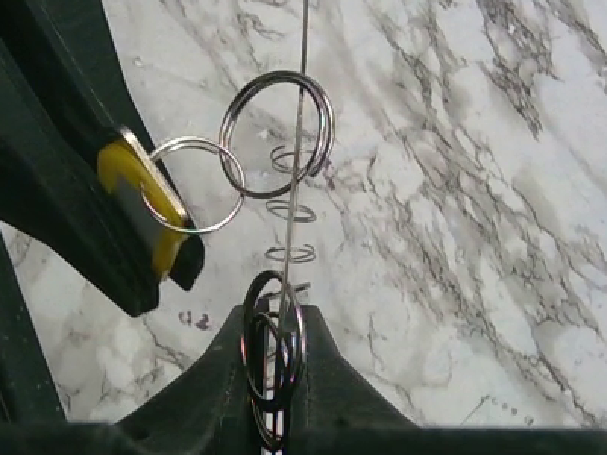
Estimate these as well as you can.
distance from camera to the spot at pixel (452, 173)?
About 17.0 inches
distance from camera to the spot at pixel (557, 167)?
About 17.8 inches
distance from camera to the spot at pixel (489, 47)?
About 18.2 inches
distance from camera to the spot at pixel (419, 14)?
About 17.9 inches
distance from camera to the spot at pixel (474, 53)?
About 18.0 inches
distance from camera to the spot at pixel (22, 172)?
About 4.5 inches
